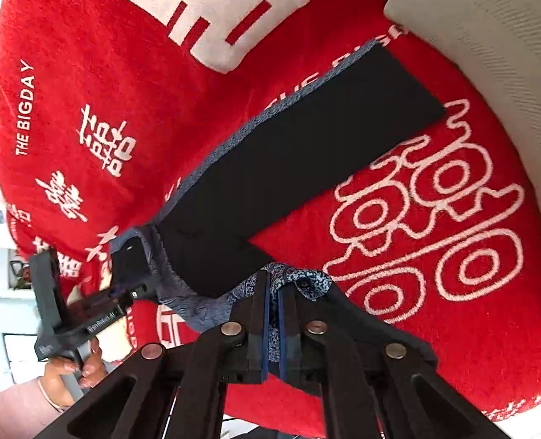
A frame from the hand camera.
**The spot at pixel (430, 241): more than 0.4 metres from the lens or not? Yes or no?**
no

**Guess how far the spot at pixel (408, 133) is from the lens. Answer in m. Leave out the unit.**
0.215

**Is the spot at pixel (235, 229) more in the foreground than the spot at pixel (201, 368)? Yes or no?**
no

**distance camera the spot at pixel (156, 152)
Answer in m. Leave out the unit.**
0.452

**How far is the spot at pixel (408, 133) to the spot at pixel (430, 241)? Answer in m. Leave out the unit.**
0.106

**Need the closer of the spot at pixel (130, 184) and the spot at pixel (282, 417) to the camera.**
spot at pixel (282, 417)

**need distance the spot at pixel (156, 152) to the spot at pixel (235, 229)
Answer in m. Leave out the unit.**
0.249

